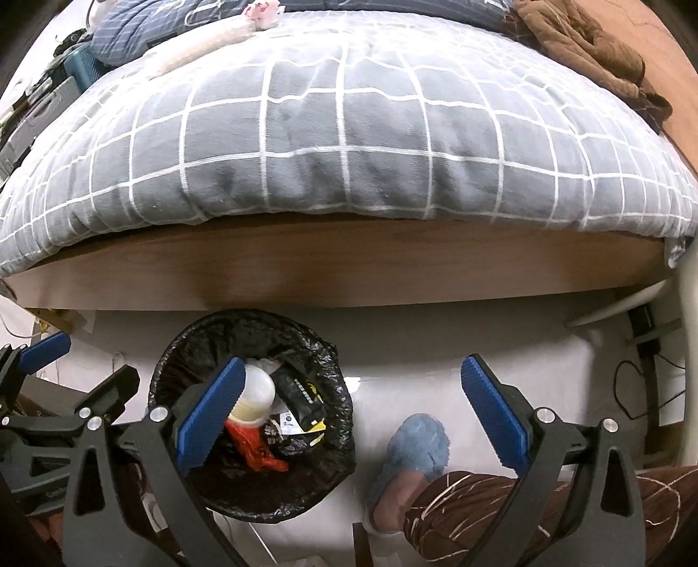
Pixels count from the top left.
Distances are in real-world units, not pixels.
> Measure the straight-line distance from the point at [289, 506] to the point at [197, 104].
0.380 m.
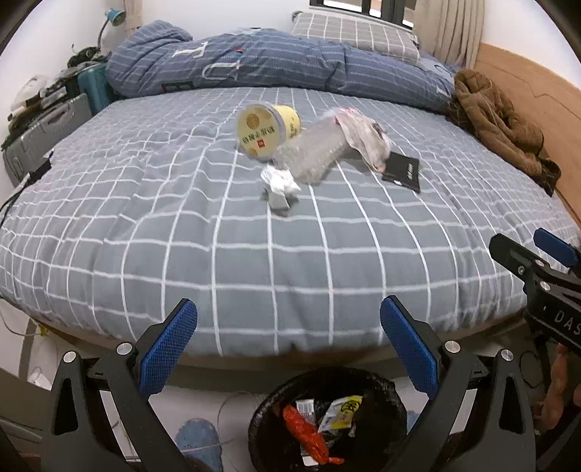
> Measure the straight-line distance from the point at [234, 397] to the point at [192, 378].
0.135 m.
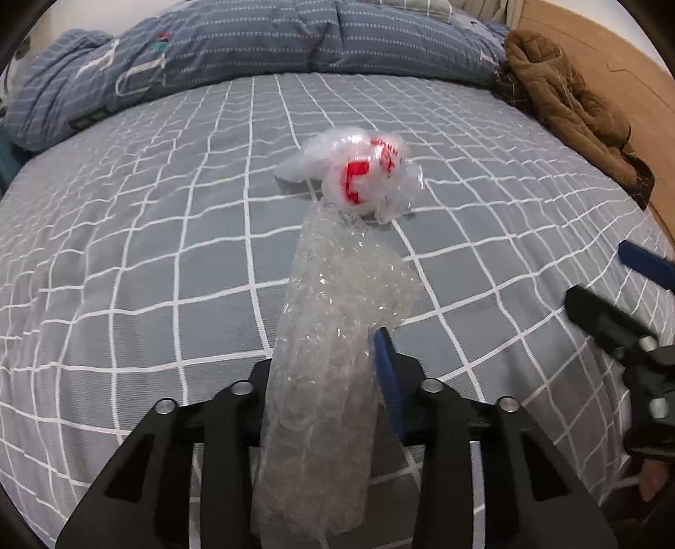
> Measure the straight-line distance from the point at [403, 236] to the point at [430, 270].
0.030 m.
